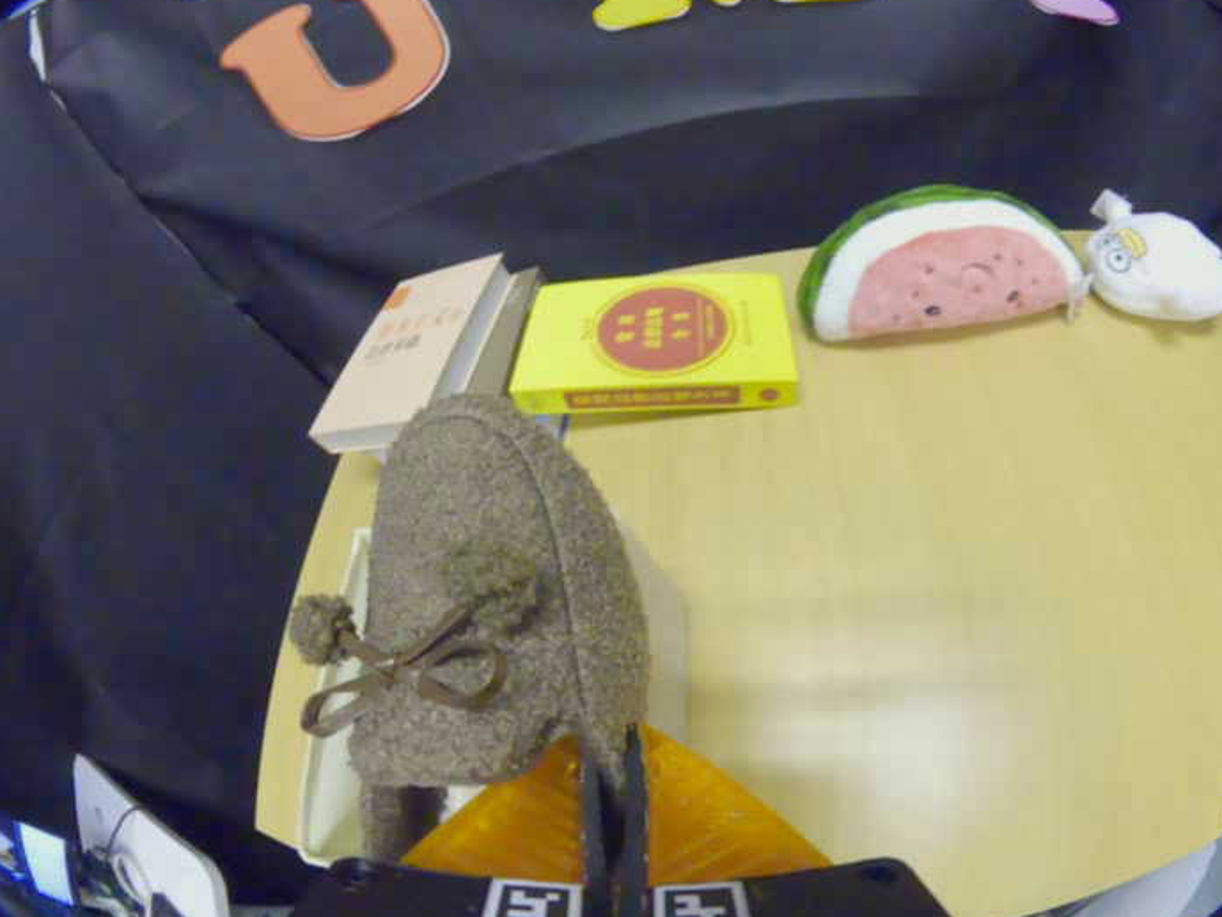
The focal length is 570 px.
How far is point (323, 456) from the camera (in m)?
1.037
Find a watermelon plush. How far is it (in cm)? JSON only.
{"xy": [947, 259], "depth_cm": 43.2}
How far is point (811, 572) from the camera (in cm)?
42.2
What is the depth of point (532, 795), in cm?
10.3
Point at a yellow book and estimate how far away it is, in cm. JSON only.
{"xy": [641, 343], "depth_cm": 53.5}
